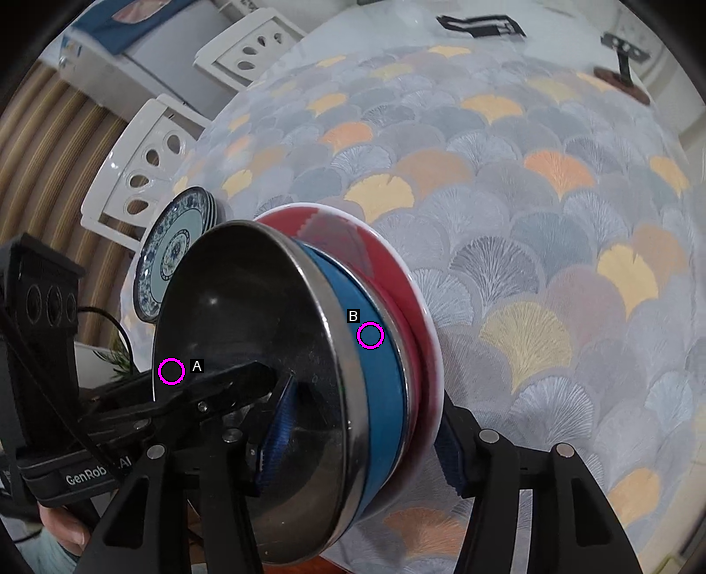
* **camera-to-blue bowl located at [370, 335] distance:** 2.9 inches
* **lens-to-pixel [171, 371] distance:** 4.5 inches
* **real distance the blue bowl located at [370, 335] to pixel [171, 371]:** 4.3 inches
